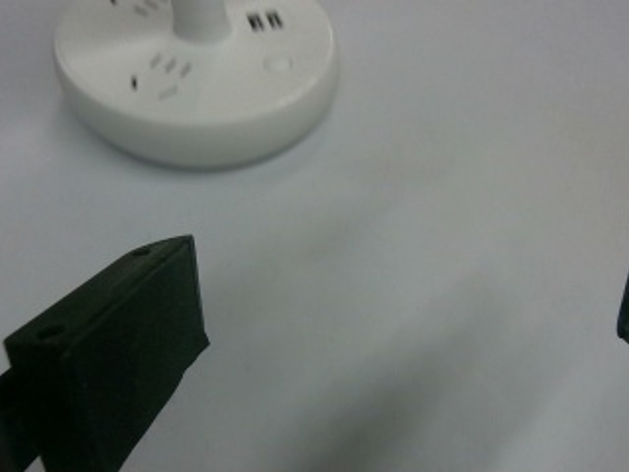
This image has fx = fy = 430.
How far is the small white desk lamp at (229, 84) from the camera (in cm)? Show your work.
Real span ≈ 10.8 cm
Endpoints: (61, 84), (337, 84)
Span in pixels = 337 - 61 = 276 px
Depth = focal length · real span / span in pixels = 430 · 10.8 / 276 = 16.8 cm
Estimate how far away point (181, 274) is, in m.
0.083
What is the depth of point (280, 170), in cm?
18.8
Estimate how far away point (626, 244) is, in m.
0.195
